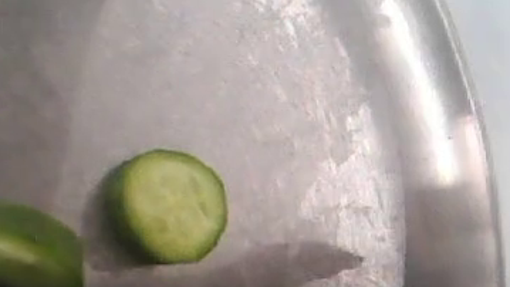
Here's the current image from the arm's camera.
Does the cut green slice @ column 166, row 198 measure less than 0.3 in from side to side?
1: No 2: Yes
1
